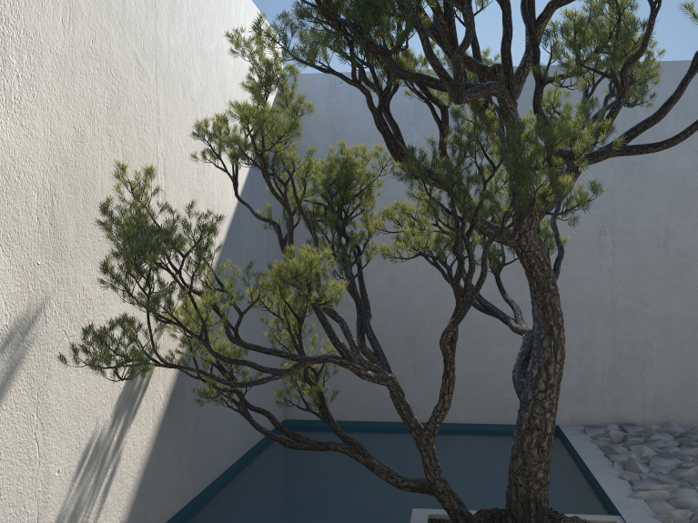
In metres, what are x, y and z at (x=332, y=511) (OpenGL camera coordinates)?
(-0.08, -1.28, -4.06)

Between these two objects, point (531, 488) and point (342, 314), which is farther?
point (342, 314)

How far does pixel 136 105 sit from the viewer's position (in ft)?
11.3

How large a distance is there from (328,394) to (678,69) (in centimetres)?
362

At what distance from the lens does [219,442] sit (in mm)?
4617

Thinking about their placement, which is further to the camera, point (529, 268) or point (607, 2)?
point (529, 268)

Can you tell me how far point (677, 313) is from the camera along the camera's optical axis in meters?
6.05

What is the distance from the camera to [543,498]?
3.24 metres

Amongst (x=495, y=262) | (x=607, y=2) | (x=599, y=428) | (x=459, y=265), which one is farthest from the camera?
(x=599, y=428)

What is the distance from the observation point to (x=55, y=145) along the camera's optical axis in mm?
2743

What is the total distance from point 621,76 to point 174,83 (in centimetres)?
224

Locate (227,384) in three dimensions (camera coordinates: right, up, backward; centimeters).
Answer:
(-42, -42, -276)

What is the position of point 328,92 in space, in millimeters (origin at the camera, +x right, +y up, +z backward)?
(-158, 1333, -6408)

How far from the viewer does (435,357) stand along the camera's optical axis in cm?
627

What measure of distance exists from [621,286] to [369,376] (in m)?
3.53

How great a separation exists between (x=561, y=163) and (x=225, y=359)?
4.25 feet

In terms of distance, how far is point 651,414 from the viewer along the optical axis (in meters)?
6.05

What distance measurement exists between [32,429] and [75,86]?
1.21m

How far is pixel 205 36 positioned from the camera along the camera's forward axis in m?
4.42

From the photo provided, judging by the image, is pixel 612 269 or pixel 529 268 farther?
pixel 612 269

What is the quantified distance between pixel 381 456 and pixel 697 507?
204 cm

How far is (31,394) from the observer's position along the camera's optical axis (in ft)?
8.37

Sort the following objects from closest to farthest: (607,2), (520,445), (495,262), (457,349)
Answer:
1. (607,2)
2. (520,445)
3. (495,262)
4. (457,349)
